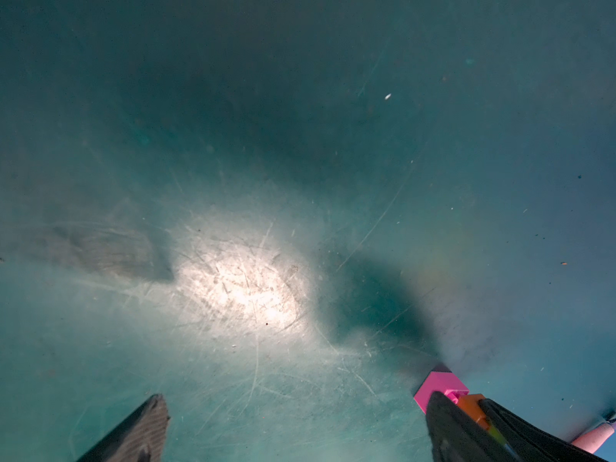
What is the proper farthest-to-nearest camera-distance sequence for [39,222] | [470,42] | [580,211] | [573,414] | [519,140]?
1. [573,414]
2. [580,211]
3. [519,140]
4. [470,42]
5. [39,222]

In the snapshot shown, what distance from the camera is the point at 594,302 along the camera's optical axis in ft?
0.91

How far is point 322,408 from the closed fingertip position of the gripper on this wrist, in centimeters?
13.0

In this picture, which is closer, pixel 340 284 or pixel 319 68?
pixel 319 68

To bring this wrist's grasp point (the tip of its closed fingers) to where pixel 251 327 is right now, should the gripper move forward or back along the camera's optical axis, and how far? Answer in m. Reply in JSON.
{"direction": "forward", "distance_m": 0.052}

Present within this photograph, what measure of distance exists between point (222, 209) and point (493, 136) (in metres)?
0.15

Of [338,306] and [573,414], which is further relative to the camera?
[573,414]

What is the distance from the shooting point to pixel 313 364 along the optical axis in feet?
0.57

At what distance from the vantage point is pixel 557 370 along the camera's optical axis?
32.7 centimetres

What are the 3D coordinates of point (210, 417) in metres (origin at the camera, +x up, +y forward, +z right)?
(-0.114, 0.162, -0.064)

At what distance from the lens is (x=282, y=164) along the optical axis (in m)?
0.12

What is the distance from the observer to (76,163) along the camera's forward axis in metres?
0.09

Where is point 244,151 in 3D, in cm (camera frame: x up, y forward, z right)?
(3.1, 10.8, -2.7)

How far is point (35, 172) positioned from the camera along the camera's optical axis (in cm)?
8.7

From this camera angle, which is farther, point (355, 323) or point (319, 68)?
point (355, 323)

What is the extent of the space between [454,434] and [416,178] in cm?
10.8

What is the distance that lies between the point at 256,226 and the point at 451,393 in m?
0.22

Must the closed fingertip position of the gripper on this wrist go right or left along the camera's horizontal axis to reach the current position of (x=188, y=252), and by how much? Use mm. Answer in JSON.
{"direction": "left", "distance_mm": 51}

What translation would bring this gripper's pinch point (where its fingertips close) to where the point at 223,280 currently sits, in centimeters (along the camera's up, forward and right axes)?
(3.1, 3.5, -3.9)

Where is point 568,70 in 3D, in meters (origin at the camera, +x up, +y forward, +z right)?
(0.081, 0.149, 0.140)

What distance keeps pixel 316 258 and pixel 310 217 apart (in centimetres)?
2.3

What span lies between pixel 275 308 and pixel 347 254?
0.165 ft

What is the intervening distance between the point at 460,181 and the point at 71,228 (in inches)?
7.50

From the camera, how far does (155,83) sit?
90 mm

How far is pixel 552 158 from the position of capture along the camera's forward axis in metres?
0.17

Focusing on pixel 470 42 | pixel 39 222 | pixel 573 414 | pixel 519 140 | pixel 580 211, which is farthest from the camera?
pixel 573 414

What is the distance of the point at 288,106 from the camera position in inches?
4.23
